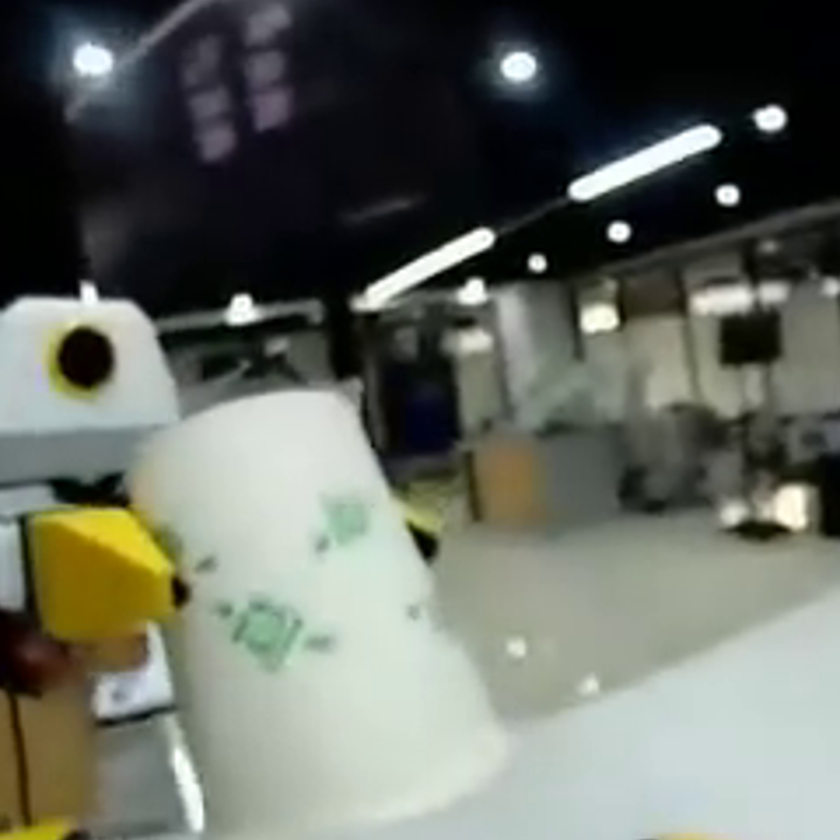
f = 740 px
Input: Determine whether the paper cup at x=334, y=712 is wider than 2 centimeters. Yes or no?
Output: yes
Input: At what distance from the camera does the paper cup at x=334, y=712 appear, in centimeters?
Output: ~12.8 centimeters
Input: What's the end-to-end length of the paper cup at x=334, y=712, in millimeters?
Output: ~83 millimeters
